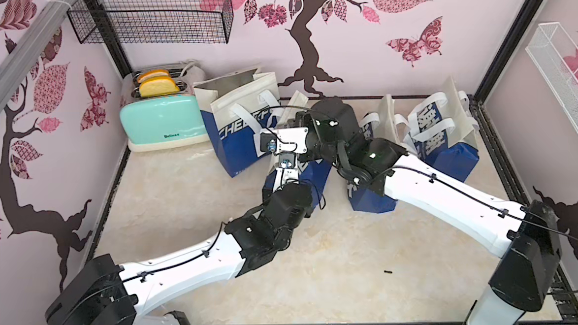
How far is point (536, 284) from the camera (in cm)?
43.5
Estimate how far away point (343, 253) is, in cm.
89.3
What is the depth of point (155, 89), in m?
1.003
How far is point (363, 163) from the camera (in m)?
0.555
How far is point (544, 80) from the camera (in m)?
0.893
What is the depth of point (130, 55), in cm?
117.0
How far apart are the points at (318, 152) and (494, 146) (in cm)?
77.7
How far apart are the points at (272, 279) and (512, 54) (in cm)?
96.8
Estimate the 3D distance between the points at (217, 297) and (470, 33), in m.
1.027
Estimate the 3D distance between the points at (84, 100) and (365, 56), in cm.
84.3
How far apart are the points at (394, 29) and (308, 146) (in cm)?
60.2
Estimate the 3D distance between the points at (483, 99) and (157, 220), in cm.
113.0
